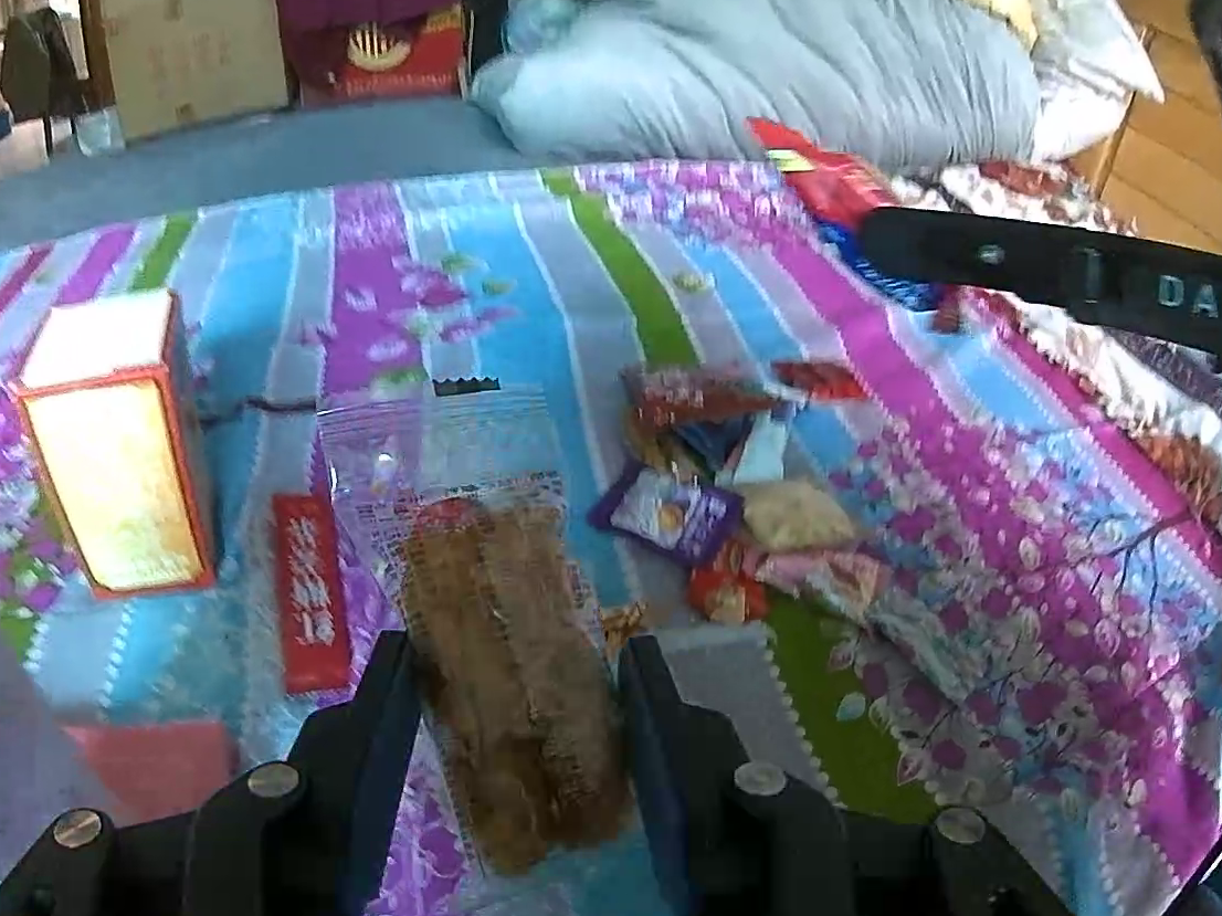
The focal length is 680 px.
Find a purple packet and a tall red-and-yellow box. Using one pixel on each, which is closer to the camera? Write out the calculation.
Purple packet: at (680, 519), depth ≈ 36.0 cm
Tall red-and-yellow box: at (102, 390), depth ≈ 24.2 cm
Compare the depths: 24.2 < 36.0
Closer: tall red-and-yellow box
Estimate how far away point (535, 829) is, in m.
0.103
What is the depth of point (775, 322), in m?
0.549
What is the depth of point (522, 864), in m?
0.103
